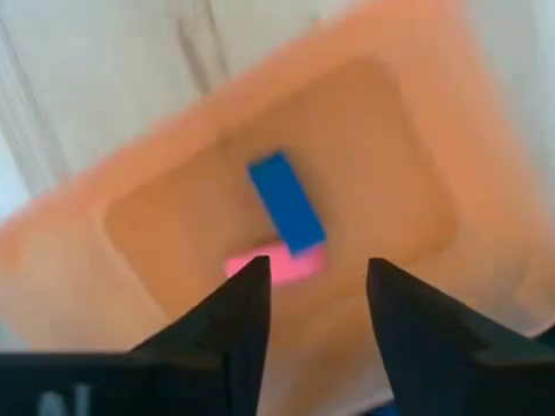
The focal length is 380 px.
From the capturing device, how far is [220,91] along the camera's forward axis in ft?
0.580

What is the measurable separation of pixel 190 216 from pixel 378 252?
99mm

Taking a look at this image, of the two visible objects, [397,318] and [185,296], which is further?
[185,296]

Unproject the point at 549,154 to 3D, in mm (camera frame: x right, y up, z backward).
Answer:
(128, 25, -169)

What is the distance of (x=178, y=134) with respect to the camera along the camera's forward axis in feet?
0.606

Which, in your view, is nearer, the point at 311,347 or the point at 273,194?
the point at 273,194

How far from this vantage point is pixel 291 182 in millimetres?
178

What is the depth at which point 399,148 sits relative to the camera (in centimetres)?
17.5

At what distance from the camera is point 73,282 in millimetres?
215

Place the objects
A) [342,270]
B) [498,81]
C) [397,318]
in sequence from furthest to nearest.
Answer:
[342,270], [498,81], [397,318]

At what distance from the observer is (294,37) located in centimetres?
16.7

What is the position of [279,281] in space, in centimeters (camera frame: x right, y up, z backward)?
(0.1, -3.9, -20.0)

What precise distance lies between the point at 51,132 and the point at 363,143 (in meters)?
0.156

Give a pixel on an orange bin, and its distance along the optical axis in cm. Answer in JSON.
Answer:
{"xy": [475, 220], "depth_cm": 18.1}

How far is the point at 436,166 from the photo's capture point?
17.6cm

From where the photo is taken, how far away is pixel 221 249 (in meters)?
0.199

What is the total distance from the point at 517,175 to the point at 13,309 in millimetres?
285

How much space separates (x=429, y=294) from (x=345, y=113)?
11.5 cm
